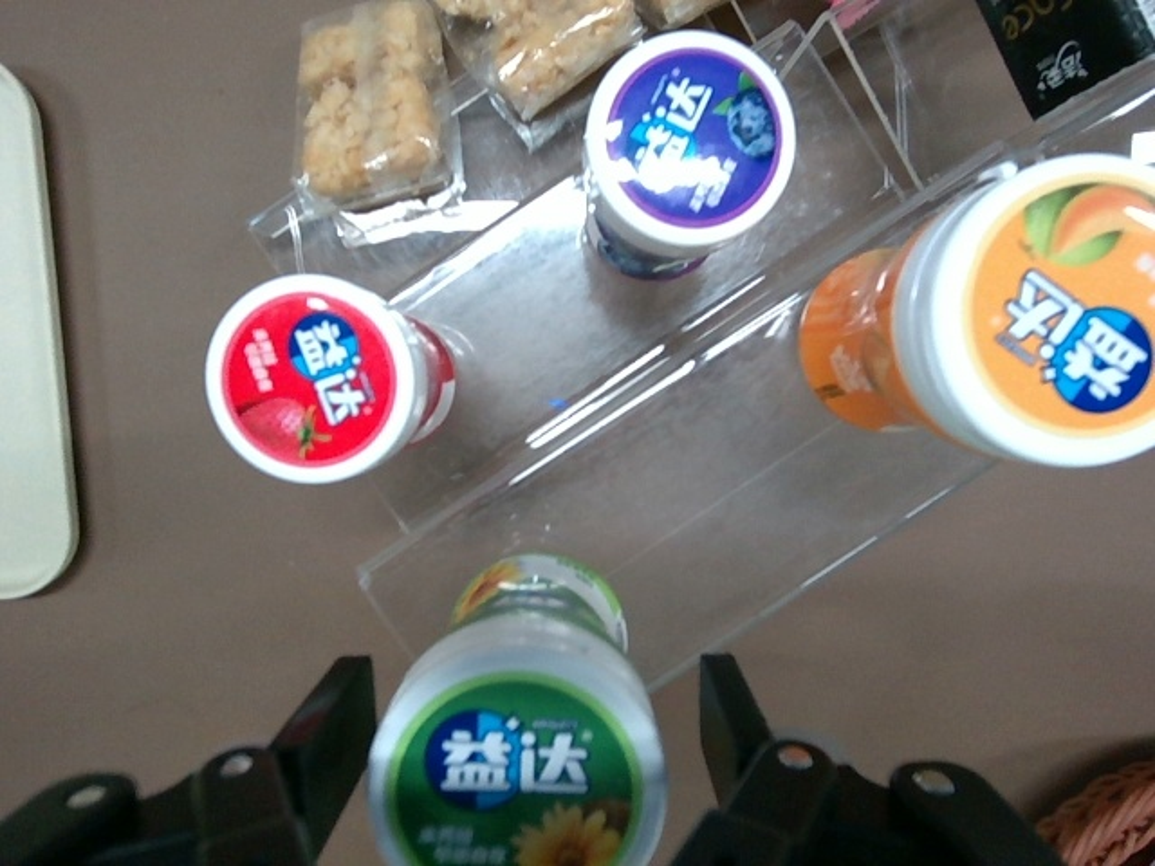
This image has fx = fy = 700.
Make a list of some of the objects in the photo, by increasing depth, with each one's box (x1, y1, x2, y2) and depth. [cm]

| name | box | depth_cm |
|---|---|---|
| orange gum bottle | [799, 153, 1155, 467] | 11.8 |
| white plastic object | [892, 153, 1155, 467] | 12.0 |
| white plastic object | [585, 31, 796, 262] | 17.7 |
| white plastic object | [206, 274, 455, 484] | 17.9 |
| clear plastic tray | [330, 0, 1155, 687] | 20.5 |
| wrapped snack bar | [296, 0, 453, 209] | 29.0 |
| wrapped snack bar | [435, 0, 642, 121] | 29.4 |
| clear plastic tray | [249, 0, 857, 298] | 34.2 |
| white plastic object | [0, 67, 78, 599] | 34.7 |

